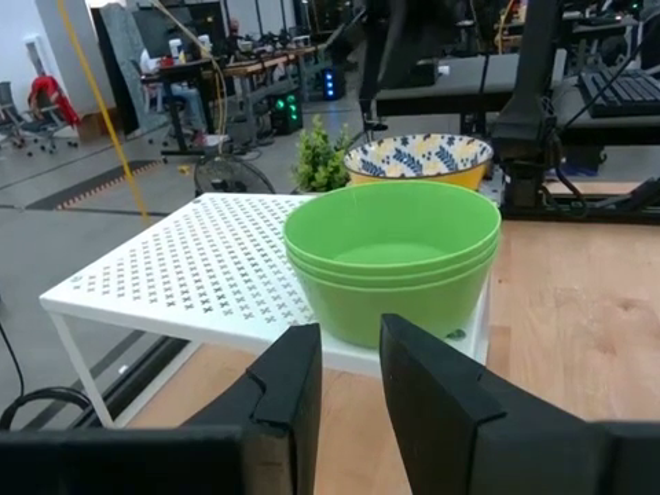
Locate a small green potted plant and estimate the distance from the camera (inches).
x=322, y=156, 28.9 in

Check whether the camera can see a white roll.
No

